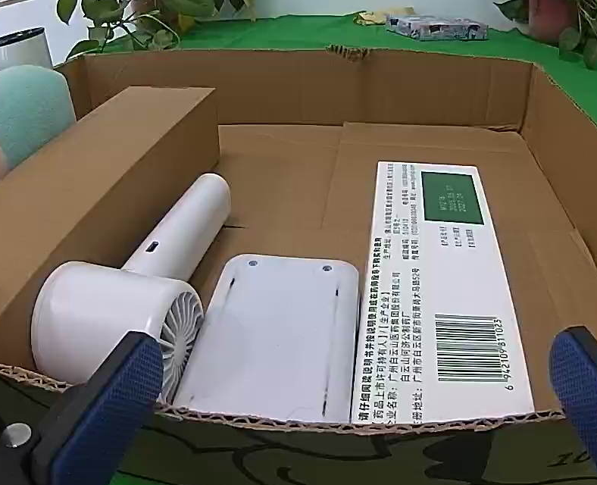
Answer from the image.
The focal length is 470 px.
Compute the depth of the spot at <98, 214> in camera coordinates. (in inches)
8.4
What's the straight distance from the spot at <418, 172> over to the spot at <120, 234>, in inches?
6.7
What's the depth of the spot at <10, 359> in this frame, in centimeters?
14.9
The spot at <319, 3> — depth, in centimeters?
109.6
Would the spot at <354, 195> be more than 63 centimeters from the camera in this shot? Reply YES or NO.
NO.
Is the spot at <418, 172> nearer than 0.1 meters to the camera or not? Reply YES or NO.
NO.
